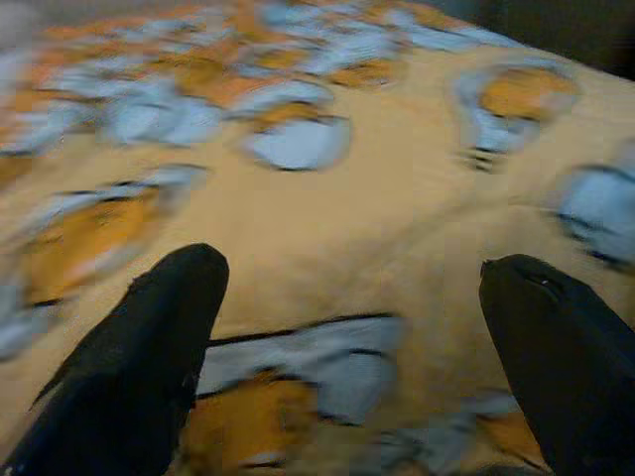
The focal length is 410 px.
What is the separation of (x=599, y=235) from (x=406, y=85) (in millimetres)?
301

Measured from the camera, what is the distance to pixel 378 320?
0.351m

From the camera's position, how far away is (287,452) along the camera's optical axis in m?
0.379

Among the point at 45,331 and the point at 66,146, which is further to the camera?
the point at 66,146

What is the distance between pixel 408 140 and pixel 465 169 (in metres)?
0.075

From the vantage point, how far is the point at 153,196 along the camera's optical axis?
1.321 feet

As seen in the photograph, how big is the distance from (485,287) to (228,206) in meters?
0.316

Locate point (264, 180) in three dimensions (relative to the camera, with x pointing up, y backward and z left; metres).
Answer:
(0.061, -0.416, 0.057)

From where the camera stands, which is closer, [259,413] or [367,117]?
[259,413]

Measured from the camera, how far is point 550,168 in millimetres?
399

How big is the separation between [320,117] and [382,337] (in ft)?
0.936

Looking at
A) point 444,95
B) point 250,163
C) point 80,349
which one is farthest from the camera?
point 444,95

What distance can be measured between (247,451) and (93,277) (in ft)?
0.661

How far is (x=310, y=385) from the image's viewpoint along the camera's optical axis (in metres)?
0.353

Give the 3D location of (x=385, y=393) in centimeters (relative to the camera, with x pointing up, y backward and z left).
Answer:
(-14.3, -38.1, -6.1)

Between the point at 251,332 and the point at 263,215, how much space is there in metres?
0.108

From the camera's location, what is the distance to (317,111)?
1.697 feet

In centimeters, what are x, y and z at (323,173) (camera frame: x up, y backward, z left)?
(6.9, -41.7, -0.4)

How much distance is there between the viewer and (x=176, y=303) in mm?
73

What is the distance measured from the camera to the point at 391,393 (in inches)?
15.10

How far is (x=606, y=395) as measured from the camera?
61 millimetres

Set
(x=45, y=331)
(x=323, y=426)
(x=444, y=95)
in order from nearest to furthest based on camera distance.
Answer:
(x=45, y=331)
(x=323, y=426)
(x=444, y=95)

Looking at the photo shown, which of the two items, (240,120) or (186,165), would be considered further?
(240,120)
